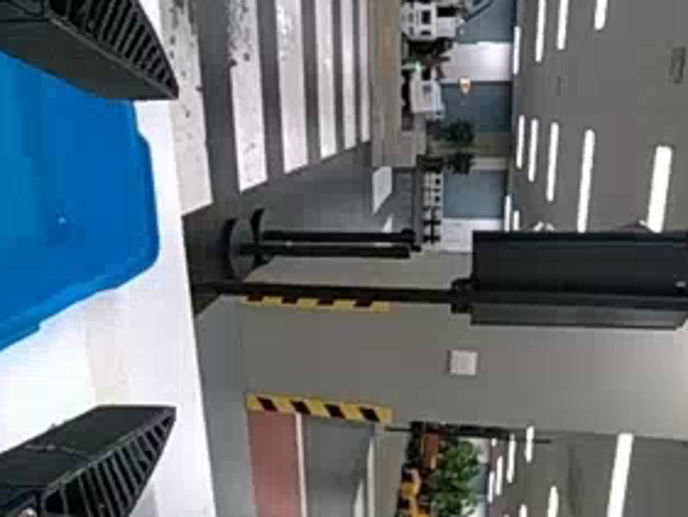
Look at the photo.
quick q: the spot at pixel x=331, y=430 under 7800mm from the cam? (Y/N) Y
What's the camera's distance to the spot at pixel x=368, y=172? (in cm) 667.8
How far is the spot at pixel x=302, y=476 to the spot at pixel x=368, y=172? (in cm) 377.3
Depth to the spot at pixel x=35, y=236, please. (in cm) 47.0
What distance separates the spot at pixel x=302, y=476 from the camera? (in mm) 4265
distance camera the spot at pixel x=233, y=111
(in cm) 266.7
